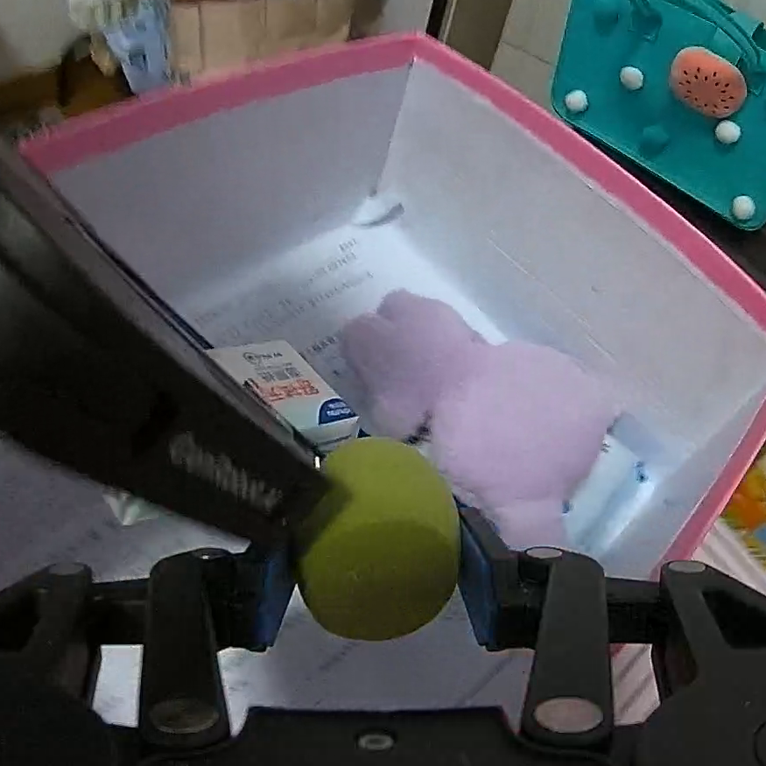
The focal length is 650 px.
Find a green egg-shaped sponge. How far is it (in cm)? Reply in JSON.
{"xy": [380, 567], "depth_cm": 12.4}
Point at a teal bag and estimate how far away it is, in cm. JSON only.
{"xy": [637, 17], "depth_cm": 56.9}
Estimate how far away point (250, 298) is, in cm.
29.6
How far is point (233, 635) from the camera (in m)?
0.10
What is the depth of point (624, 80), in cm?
62.4
